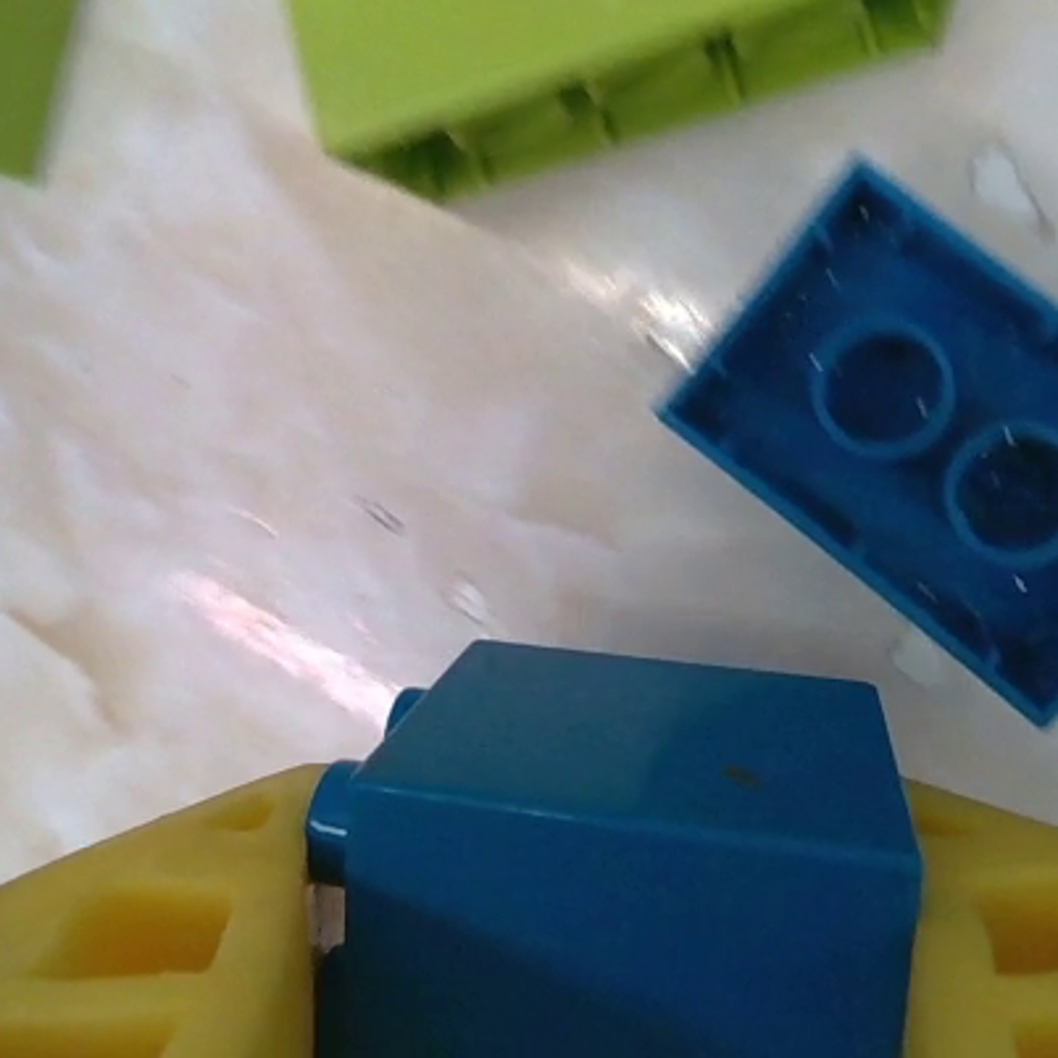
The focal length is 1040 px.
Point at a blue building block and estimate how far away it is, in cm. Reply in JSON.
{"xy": [596, 854], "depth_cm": 6.5}
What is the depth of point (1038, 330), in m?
0.096
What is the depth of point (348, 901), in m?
0.069
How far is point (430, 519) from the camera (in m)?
0.135
